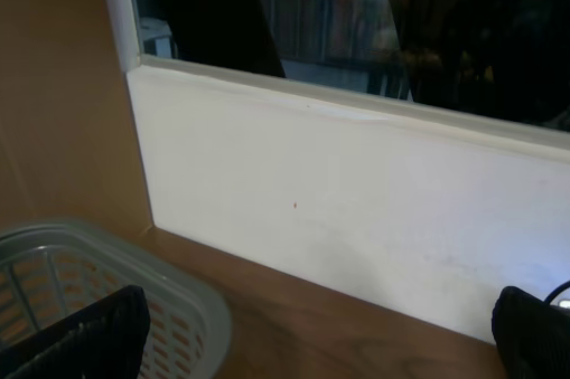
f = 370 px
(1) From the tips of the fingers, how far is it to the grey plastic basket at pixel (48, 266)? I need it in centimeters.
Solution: 44.4 centimeters from the fingertips.
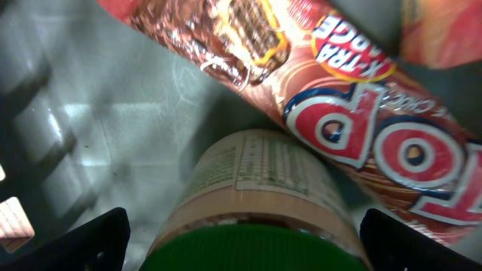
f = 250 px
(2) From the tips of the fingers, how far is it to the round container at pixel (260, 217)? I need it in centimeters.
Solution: 4.1 centimeters from the fingertips.
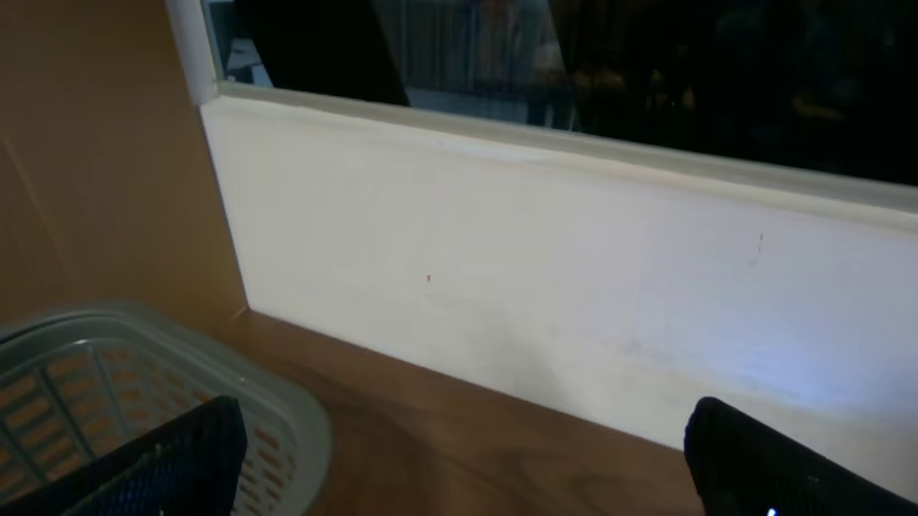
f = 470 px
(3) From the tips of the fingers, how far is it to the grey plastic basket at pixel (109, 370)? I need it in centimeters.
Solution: 43.5 centimeters from the fingertips.
